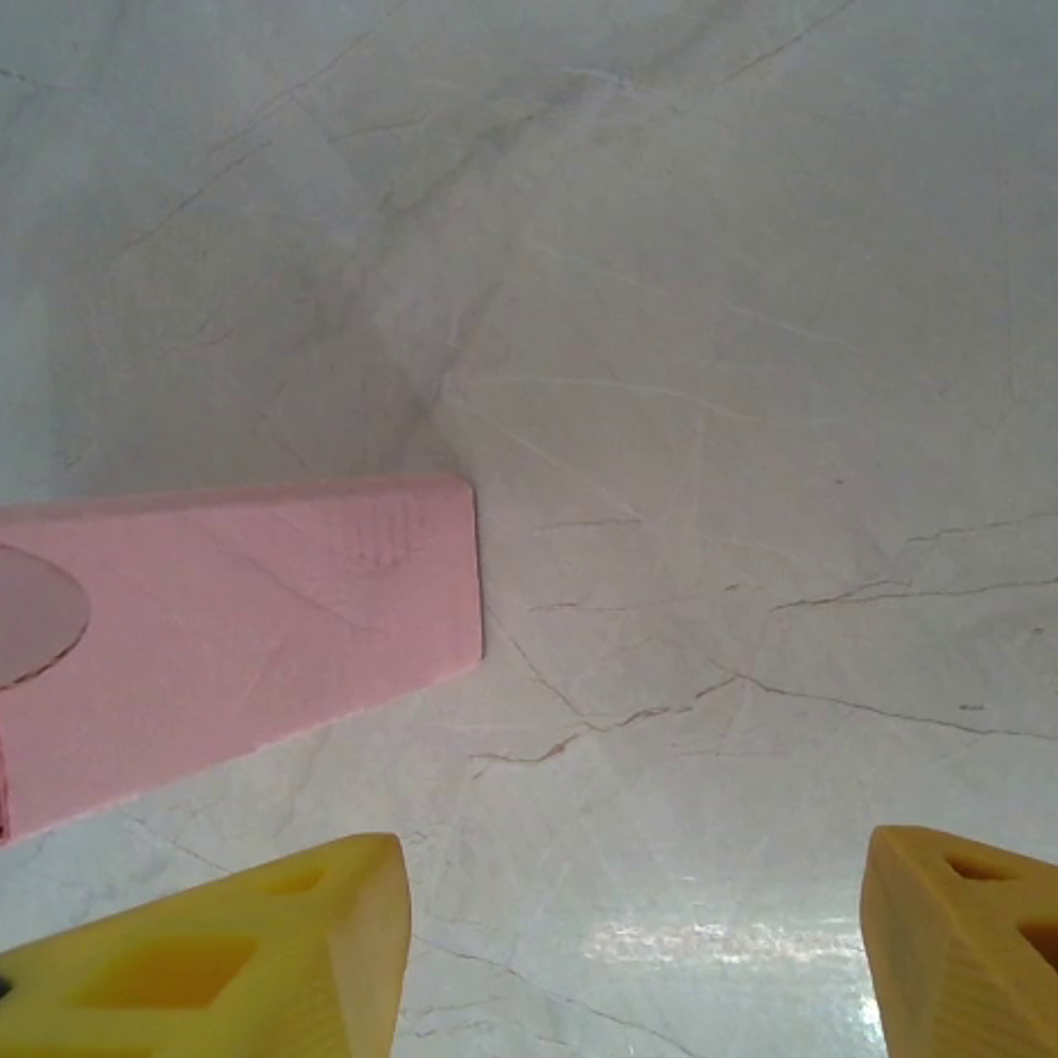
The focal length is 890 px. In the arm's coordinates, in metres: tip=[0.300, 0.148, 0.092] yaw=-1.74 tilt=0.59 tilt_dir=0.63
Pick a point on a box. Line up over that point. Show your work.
Box: pixel (200, 645)
Going straight down, the gripper lands at: (820, 707)
Gap right in the image ≈ -0.076 m
Gap up in the image ≈ 0.018 m
Image right, in the arm's axes = (cos(yaw), sin(yaw)) = (cos(-1.74), sin(-1.74)) = (-0.168, -0.986)
Image up, in the arm's axes = (-sin(yaw), cos(yaw)) = (0.986, -0.168)
Move = gap right × image right + gap up × image up = -0.076 × (-0.168, -0.986) + 0.018 × (0.986, -0.168) = (0.031, 0.072) m
Goal = tip + move = (0.300, 0.148) + (0.031, 0.072) = (0.331, 0.220) m
Distance to move = √(0.031² + 0.072²) = 0.078 m
Already lined up (within 0.02 m)? 0.078 ≥ 0.02, so no
